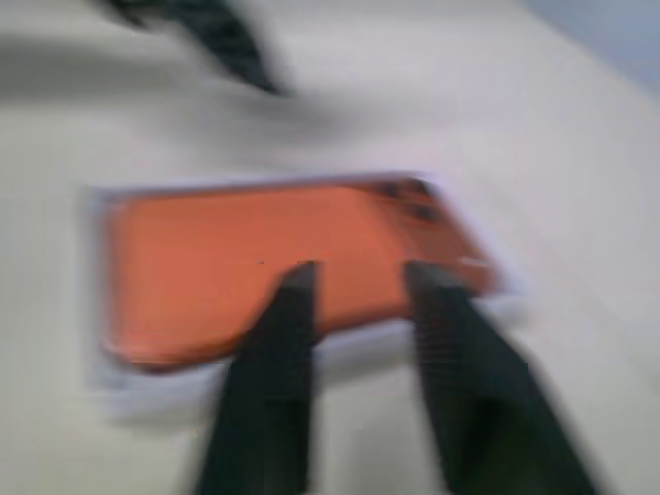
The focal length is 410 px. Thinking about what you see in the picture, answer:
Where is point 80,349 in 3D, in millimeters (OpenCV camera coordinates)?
(-82, 34, 135)

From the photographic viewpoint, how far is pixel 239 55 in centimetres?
20.8

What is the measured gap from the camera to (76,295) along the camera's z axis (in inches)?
5.78

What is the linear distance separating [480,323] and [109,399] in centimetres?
11.7

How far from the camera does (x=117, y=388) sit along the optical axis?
13.0cm

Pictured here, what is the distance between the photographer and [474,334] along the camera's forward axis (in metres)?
0.07

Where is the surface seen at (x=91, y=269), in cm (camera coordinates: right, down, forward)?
(-9.0, 0.9, 15.5)

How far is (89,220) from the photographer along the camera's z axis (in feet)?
0.56

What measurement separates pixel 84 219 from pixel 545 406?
17.8cm

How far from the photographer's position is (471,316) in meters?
0.07

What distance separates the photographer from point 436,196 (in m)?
0.25

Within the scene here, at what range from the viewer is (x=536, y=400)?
0.202 feet

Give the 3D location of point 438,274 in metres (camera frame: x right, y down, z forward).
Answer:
(0.024, 0.006, 0.086)

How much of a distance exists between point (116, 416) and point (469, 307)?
0.11 m

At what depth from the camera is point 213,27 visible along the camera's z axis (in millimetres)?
203
